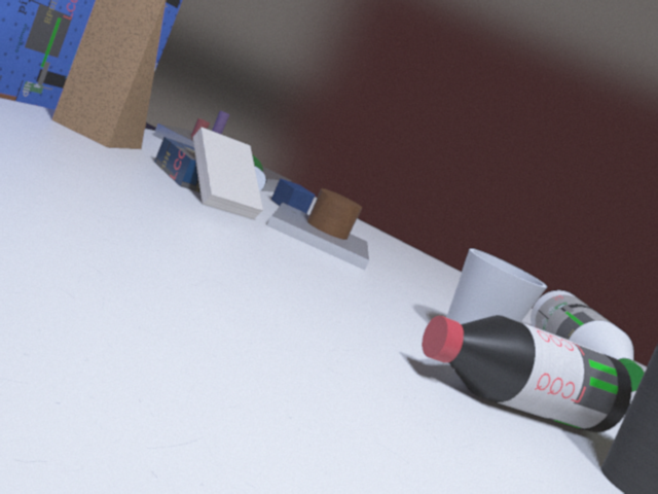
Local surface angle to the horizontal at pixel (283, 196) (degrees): 90 deg
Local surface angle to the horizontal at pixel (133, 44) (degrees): 90 deg
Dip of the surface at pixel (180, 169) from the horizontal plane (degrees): 90 deg
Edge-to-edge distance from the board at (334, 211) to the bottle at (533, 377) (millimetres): 231 mm
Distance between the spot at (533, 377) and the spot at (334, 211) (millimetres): 350 mm
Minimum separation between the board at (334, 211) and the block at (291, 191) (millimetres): 24 mm
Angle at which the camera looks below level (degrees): 11 deg
